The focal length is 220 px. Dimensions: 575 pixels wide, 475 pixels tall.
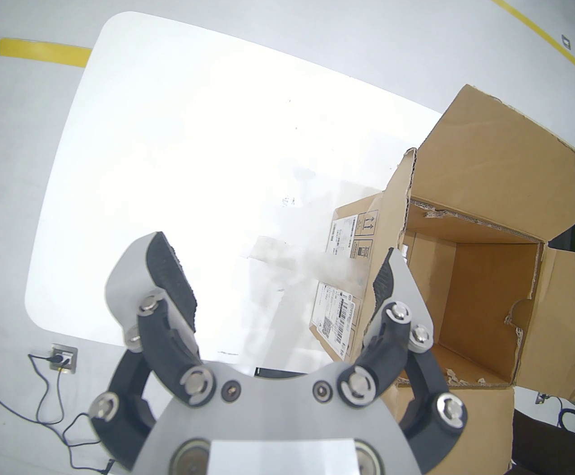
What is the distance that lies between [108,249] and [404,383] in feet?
1.62

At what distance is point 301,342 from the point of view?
0.41m

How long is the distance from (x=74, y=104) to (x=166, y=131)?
166 millimetres

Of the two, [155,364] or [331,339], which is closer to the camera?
[155,364]

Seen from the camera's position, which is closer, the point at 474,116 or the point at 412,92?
the point at 474,116

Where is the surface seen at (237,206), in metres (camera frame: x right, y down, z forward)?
(-0.090, -0.056, 0.386)

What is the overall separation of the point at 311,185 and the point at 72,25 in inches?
21.71

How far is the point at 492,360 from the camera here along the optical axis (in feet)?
1.14

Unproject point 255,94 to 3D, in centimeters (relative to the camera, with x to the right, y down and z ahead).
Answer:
(-6.0, -26.7, 39.2)

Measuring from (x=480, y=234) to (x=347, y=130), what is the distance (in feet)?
0.98

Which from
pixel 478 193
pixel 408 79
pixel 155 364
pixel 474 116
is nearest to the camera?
pixel 155 364

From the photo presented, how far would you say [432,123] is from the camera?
465 mm

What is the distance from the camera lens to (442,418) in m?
0.06

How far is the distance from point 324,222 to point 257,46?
36.1cm

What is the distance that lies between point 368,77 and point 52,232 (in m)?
0.66

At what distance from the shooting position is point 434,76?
0.47m

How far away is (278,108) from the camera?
0.40 metres

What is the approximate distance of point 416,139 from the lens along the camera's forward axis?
1.499 feet

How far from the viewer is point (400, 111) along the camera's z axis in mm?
451

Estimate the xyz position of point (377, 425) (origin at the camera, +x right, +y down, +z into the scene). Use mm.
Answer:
(22, 46, 50)

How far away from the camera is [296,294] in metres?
0.41

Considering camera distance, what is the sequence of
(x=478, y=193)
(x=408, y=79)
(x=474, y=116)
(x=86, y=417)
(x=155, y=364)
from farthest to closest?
(x=408, y=79) > (x=86, y=417) > (x=478, y=193) > (x=474, y=116) > (x=155, y=364)
